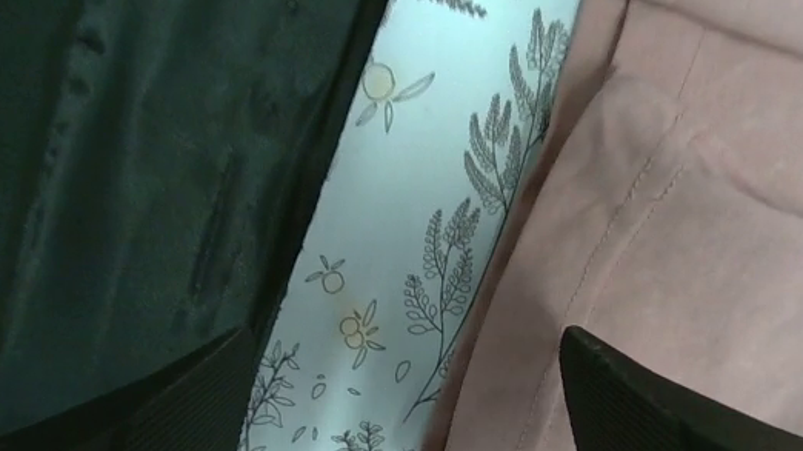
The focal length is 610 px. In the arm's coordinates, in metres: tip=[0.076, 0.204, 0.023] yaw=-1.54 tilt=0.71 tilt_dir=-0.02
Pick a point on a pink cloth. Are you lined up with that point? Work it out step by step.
Pink cloth: pixel (713, 217)
Spot straight below the gripper: (404, 326)
Error right in the image ≈ 0.081 m
Error up in the image ≈ 0.030 m
Image right, in the arm's axes = (cos(yaw), sin(yaw)) = (cos(-1.54), sin(-1.54)) = (0.031, -1.000)
Image up, in the arm's axes = (-sin(yaw), cos(yaw)) = (1.000, 0.031)
Move = error right × image right + error up × image up = 0.081 × (0.031, -1.000) + 0.030 × (1.000, 0.031) = (0.033, -0.080) m
New position = tip + move = (0.076, 0.204) + (0.033, -0.080) = (0.109, 0.124) m
Length of the move = √(0.033² + (-0.080)²) = 0.087 m
Lined up (within 0.02 m)? 0.087 ≥ 0.02, so no
